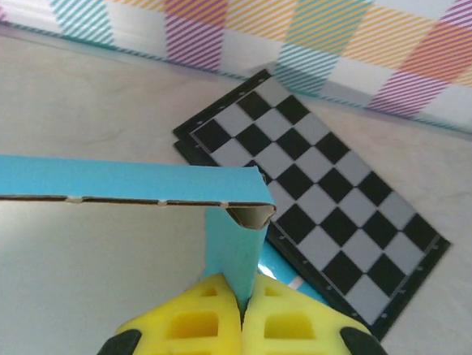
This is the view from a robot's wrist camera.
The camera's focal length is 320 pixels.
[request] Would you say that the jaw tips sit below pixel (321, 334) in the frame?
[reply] no
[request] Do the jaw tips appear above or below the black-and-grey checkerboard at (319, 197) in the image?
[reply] below
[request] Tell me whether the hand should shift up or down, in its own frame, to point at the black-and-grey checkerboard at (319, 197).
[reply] down
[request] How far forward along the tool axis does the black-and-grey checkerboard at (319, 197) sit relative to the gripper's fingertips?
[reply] 293 millimetres
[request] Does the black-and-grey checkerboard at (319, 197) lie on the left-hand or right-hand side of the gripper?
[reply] right
